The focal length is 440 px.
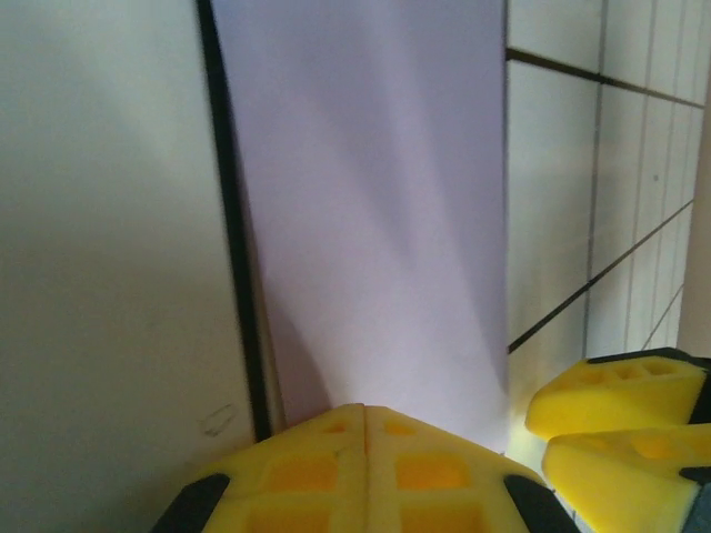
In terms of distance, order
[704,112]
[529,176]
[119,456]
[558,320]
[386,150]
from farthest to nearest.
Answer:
[704,112] → [558,320] → [529,176] → [386,150] → [119,456]

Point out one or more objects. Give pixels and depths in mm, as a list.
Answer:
- paper (367, 200): 95 mm

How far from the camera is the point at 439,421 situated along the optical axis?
12.9 cm

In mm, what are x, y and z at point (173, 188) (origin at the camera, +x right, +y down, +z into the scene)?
(-26, -12, 64)

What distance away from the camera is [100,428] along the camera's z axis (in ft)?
0.199

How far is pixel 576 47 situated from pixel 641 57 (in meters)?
0.114

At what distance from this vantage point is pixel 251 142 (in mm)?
73

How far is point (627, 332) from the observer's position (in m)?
0.314

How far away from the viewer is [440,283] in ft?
0.397

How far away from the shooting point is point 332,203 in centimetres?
8.8

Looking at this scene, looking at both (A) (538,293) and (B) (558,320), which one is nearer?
(A) (538,293)

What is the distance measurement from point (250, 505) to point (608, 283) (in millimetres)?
260

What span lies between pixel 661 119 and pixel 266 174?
13.80 inches

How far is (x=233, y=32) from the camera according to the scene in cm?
6.8

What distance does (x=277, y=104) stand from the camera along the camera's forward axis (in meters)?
0.076

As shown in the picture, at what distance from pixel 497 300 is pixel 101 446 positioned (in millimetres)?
122

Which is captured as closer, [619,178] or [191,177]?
[191,177]

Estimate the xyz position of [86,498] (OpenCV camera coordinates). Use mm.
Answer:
(-37, 32, 60)
